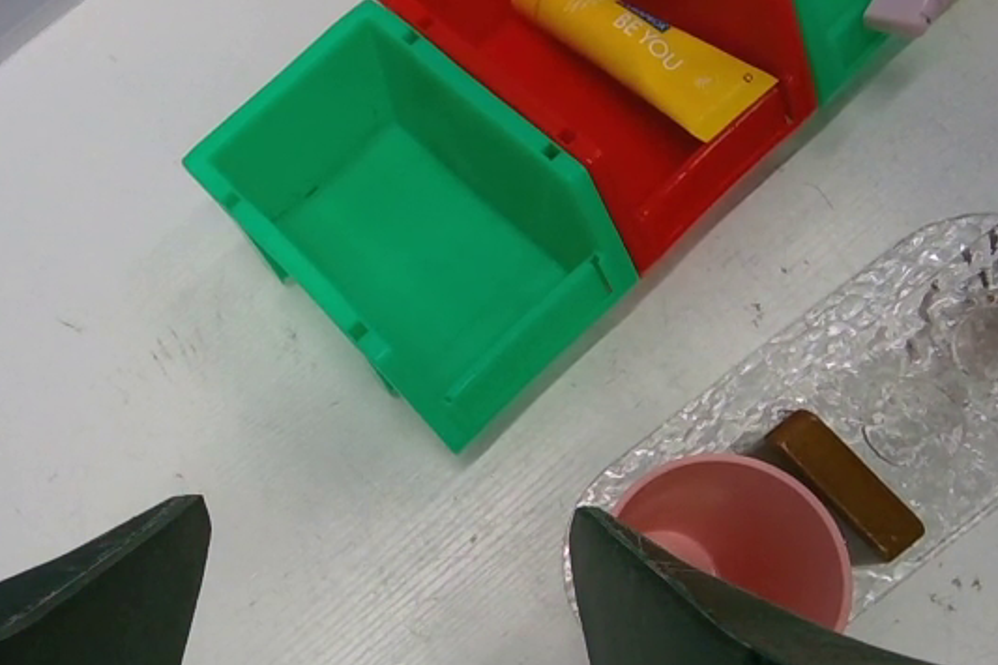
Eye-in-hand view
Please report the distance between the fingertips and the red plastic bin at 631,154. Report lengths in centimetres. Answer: Roughly 31.2cm.
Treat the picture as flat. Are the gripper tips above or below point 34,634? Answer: Above.
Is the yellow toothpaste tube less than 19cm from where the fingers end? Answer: No.
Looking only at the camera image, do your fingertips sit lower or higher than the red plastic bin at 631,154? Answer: Lower.
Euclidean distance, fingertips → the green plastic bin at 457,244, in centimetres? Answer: Roughly 27.0cm.
